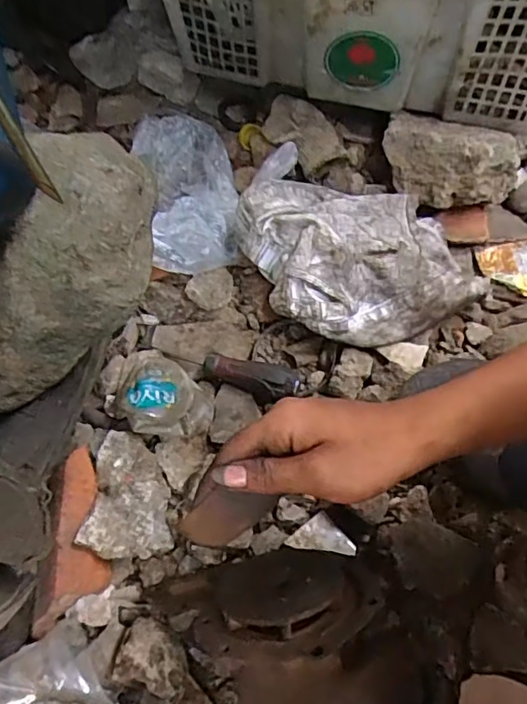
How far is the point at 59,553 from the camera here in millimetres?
430

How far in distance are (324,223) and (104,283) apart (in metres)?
0.230

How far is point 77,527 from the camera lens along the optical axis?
446mm

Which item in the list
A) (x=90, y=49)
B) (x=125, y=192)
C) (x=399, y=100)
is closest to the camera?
(x=125, y=192)

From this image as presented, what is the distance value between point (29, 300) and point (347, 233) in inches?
12.14

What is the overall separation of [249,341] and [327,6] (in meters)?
0.329

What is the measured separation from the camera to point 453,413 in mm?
322

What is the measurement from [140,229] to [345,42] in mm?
315

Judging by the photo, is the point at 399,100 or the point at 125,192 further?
the point at 399,100

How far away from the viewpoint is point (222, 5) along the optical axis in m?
0.558

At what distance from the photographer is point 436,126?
600 millimetres

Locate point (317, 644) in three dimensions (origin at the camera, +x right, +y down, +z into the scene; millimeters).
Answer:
(35, 187, 355)

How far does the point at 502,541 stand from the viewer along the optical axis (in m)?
0.492

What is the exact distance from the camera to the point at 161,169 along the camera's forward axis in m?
0.639

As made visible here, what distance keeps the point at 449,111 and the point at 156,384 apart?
1.419 ft

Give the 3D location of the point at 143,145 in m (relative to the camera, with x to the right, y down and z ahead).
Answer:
(-0.135, -0.233, 0.629)

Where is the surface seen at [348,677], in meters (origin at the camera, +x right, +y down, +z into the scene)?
(0.051, 0.196, 0.334)

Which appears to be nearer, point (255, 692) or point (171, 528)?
point (255, 692)

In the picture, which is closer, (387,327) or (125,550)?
(125,550)

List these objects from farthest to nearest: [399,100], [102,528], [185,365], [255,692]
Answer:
[399,100] > [185,365] > [102,528] > [255,692]

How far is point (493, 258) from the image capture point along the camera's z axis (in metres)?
0.610

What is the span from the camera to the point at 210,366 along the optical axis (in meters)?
0.541

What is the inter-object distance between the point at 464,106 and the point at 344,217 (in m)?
0.187
